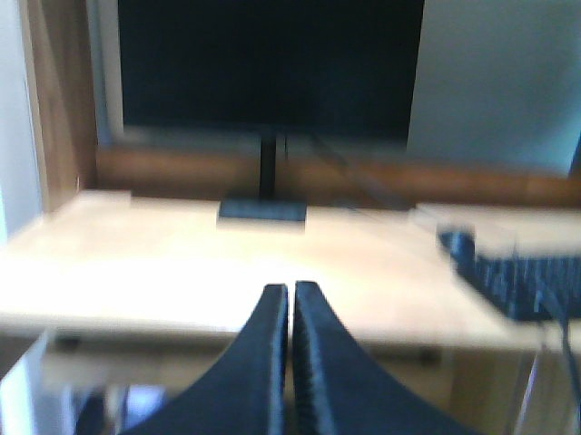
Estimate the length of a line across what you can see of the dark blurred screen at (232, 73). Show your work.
Physical size ~ 56.1 cm
Opposite edges: (122, 73), (415, 73)
Apparent size = 415 - 122 = 293 px
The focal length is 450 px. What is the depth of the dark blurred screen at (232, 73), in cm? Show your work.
Depth = focal length * physical size / apparent size = 450 * 56.1 / 293 = 86.2 cm
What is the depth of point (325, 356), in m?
0.080
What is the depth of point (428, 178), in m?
1.079
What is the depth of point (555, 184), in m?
1.098
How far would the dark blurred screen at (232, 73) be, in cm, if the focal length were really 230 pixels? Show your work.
Depth = focal length * physical size / apparent size = 230 * 56.1 / 293 = 44.0 cm
